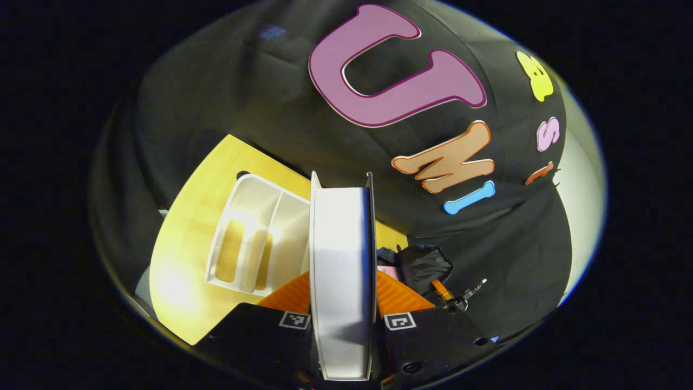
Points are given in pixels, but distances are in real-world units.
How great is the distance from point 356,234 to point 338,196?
0.030 m

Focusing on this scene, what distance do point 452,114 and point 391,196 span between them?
0.405 meters

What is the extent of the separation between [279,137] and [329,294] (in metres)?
0.453

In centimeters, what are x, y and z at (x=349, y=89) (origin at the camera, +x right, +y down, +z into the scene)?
(0.4, -23.6, 27.0)

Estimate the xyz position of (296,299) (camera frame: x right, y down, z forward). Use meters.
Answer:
(-0.033, 0.074, 0.090)

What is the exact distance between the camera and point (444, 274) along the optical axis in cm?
49.7

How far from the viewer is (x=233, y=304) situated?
268mm

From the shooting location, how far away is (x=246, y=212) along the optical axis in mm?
357

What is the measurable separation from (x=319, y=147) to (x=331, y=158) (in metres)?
0.056

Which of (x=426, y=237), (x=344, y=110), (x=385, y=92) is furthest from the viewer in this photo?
(x=426, y=237)

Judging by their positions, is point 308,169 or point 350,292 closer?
point 350,292

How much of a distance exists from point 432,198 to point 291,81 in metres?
0.662

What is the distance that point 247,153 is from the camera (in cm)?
46.3

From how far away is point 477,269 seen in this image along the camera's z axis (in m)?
0.922

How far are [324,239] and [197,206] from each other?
39.8 cm

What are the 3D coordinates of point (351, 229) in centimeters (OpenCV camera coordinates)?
(0.2, 2.3, 10.7)

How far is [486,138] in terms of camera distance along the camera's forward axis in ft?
1.108

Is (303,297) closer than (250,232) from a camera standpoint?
Yes

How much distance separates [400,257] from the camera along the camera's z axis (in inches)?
25.15

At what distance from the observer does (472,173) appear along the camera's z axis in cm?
49.4

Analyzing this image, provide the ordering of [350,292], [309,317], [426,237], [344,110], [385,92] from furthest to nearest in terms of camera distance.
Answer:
[426,237] > [344,110] > [385,92] > [350,292] > [309,317]

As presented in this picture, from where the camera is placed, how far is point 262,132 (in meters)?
0.402

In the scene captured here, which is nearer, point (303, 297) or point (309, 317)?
point (309, 317)
